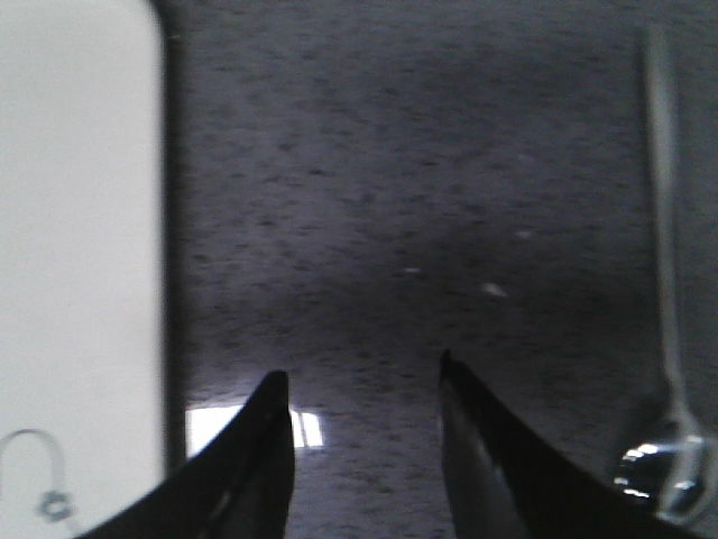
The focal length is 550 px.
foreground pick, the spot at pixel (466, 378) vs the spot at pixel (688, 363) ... spot at pixel (466, 378)
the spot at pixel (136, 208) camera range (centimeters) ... 20
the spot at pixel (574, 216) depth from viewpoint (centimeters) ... 20
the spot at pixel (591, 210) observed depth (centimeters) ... 20
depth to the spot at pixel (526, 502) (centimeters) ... 7
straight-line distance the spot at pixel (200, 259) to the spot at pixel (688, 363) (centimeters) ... 18
